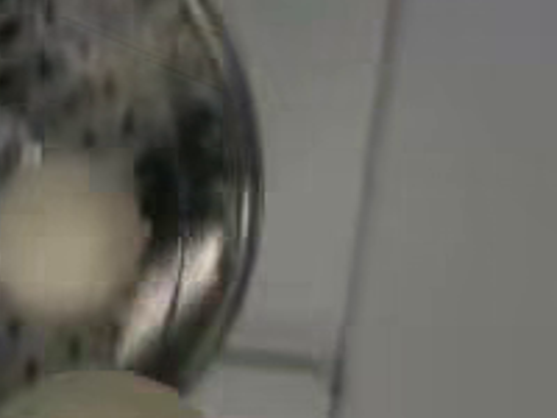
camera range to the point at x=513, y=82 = 72.8 cm
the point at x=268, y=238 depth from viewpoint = 70.3 cm
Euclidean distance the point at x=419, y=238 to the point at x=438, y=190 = 3.7 cm
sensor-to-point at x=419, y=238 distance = 70.2 cm
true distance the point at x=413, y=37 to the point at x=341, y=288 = 21.7 cm
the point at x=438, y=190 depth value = 70.9 cm
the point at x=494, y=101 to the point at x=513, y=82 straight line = 2.5 cm
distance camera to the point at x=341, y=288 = 72.6 cm
